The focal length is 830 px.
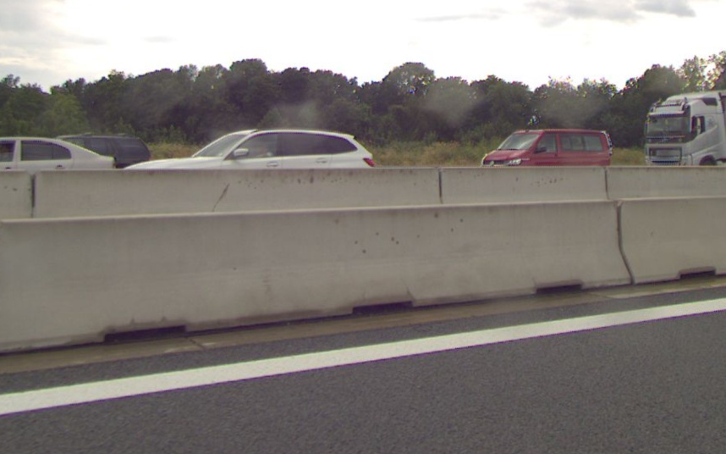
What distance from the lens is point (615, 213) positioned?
872 cm

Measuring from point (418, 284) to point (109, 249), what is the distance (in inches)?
104

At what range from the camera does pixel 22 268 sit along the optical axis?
18.3ft

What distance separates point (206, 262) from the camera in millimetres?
6266

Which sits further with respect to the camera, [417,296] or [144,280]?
[417,296]

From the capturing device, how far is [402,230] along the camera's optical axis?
7252 mm

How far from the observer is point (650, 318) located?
276 inches

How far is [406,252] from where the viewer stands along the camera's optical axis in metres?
7.25

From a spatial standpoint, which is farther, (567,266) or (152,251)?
(567,266)

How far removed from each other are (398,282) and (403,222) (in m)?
0.51

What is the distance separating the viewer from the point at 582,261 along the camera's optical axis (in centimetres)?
833

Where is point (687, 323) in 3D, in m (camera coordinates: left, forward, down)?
(-2.60, 6.95, 0.73)

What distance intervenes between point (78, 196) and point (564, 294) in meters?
5.76

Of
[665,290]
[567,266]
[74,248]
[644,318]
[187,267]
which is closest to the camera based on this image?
[74,248]

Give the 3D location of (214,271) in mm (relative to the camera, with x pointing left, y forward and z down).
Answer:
(1122, 6311, 318)

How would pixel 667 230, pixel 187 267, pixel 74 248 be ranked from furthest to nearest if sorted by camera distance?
pixel 667 230 > pixel 187 267 > pixel 74 248

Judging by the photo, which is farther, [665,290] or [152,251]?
[665,290]

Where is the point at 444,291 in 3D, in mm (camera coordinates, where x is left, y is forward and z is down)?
(-700, 7362, 529)

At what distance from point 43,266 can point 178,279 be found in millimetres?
970

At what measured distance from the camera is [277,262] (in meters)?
6.62

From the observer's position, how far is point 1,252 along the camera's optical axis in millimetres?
5474

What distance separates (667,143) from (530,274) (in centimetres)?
3311

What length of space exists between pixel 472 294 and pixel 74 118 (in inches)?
2346
